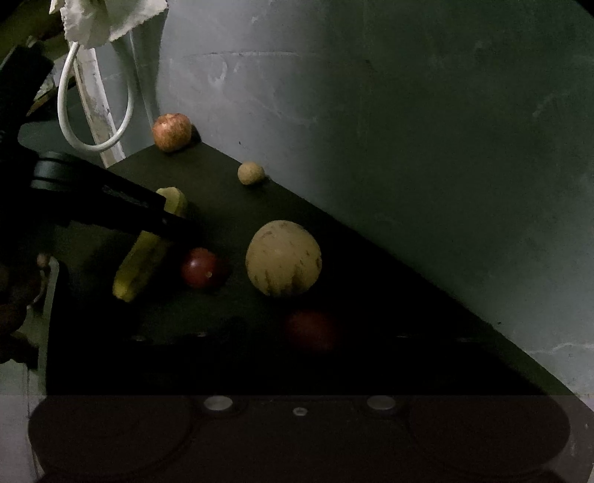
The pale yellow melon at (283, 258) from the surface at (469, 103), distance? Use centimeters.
approximately 14.6 cm
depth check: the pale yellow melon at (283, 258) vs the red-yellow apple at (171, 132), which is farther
the red-yellow apple
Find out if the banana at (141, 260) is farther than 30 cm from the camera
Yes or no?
no
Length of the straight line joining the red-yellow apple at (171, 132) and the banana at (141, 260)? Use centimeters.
approximately 25.0 cm
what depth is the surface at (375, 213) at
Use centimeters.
approximately 22.1 cm
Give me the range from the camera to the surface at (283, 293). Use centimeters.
approximately 18.1 cm
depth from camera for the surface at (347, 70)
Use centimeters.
approximately 16.1 cm
